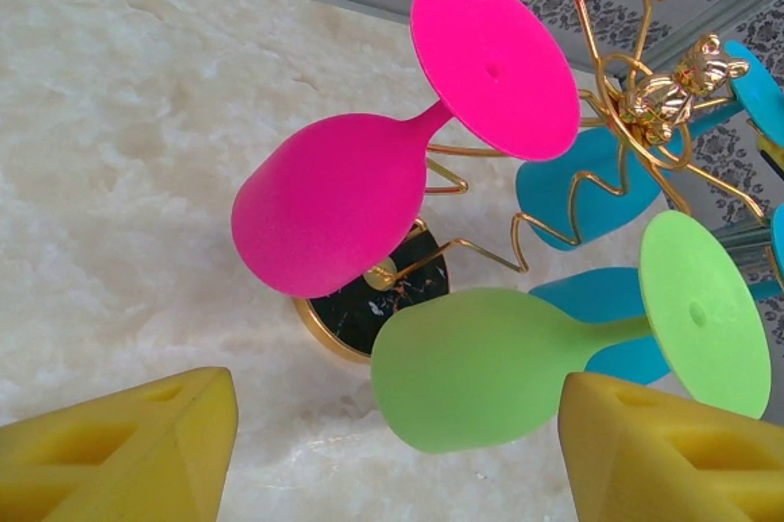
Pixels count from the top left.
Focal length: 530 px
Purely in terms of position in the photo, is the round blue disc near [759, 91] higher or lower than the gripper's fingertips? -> higher
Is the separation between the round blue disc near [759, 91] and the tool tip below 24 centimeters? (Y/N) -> N
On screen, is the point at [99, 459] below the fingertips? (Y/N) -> Y
